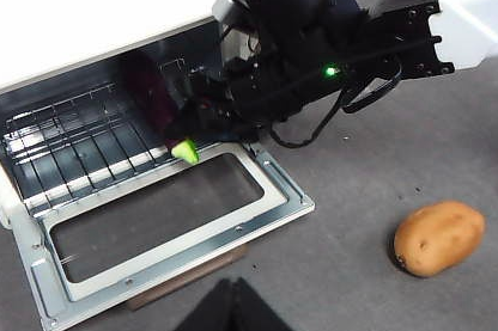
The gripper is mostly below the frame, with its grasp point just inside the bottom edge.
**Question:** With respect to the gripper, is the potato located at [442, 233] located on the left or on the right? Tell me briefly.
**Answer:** Should be right.

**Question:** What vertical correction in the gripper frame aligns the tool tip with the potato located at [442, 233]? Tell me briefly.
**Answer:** It's 6.0 inches down in the gripper's frame.

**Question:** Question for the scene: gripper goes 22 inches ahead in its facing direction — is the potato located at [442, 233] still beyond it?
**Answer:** No.

